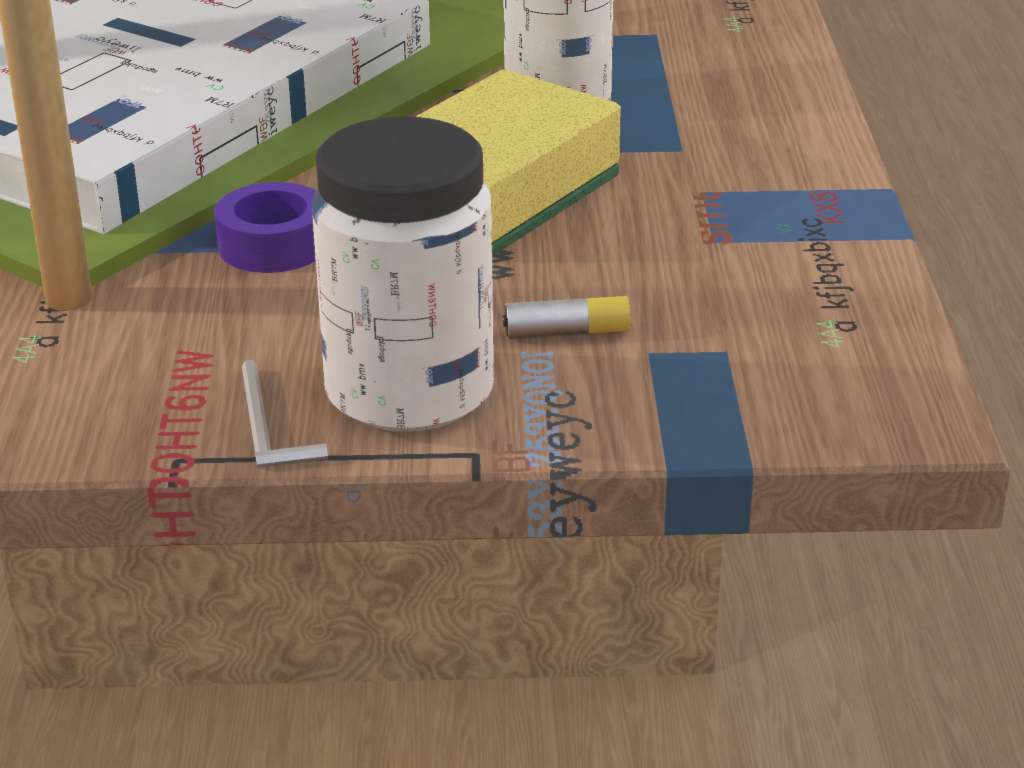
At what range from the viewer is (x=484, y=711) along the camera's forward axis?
1.700m

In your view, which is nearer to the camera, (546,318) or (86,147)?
(546,318)

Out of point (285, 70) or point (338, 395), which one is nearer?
point (338, 395)

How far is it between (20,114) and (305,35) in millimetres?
235

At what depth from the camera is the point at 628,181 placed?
2.976 feet

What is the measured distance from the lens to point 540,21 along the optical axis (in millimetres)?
922

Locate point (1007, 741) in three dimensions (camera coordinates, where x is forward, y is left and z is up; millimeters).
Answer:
(1664, -424, -306)

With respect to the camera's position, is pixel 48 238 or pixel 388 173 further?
pixel 48 238

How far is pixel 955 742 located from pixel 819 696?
0.123m

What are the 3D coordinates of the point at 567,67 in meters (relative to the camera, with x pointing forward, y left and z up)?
(0.933, -0.027, 0.152)

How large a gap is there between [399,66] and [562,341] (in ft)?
0.886

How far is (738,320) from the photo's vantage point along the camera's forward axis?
0.801 m

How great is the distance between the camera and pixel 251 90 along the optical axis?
3.006ft

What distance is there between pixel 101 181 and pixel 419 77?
209 mm

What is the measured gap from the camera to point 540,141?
859 millimetres

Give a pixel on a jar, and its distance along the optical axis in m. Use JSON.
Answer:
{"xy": [404, 272], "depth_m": 0.690}

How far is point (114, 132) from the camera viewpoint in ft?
2.883

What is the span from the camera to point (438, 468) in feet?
2.341
